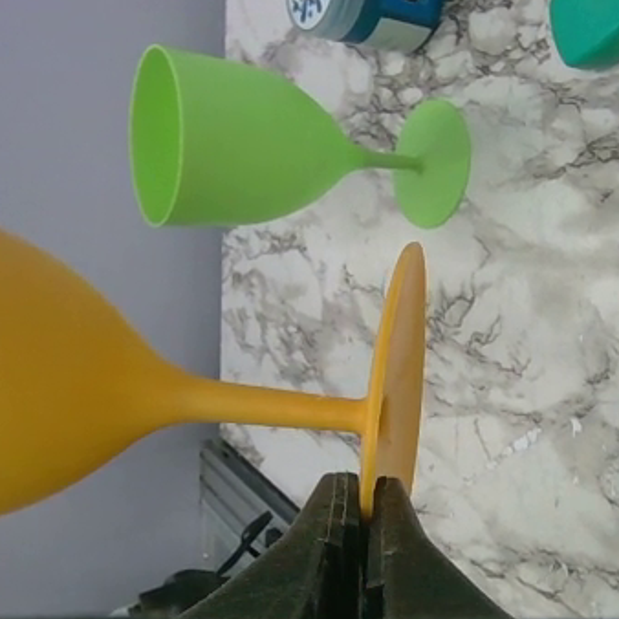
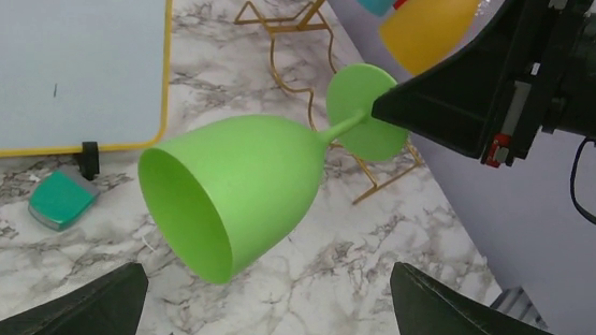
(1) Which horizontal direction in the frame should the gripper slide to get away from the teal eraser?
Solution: right
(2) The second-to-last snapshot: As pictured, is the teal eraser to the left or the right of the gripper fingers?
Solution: right
